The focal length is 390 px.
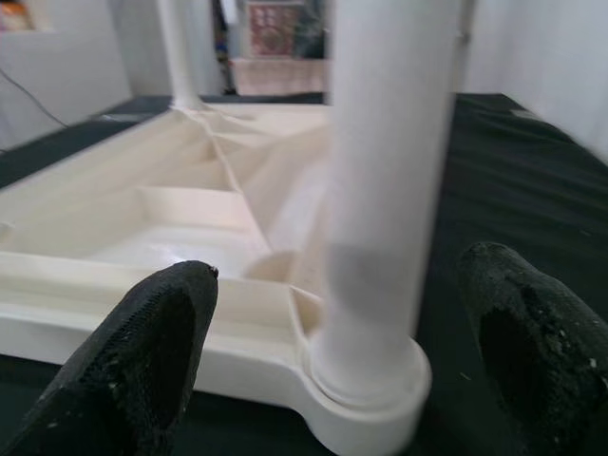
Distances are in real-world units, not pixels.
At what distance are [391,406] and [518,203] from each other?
0.877 feet

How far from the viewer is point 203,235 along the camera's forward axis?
0.974ft

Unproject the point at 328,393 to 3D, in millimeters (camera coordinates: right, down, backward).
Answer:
(11, 69, -155)

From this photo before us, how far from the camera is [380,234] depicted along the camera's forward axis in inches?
4.89

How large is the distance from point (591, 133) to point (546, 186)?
187 millimetres

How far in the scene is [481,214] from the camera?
0.33 m

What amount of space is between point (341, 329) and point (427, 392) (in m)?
0.06

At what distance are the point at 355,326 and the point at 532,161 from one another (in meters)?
0.39

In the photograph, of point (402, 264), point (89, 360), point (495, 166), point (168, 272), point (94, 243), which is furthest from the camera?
point (495, 166)

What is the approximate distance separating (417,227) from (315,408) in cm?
8.6

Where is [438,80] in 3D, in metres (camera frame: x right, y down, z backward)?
(0.039, -0.041, -0.110)

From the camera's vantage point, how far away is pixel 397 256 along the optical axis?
12.8 centimetres

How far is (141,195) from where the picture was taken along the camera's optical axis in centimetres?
31.8

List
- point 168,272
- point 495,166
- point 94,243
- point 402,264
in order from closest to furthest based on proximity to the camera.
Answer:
point 168,272 → point 402,264 → point 94,243 → point 495,166

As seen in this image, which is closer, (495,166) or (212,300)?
(212,300)

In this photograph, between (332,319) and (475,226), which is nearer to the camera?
(332,319)

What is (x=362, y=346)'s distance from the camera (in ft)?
0.49

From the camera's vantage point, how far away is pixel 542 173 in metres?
0.40

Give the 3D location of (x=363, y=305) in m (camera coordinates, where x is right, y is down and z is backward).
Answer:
(0.022, 0.029, -0.138)

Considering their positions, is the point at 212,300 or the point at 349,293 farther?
the point at 349,293

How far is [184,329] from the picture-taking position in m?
0.08

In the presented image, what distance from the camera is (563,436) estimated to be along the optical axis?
61 millimetres
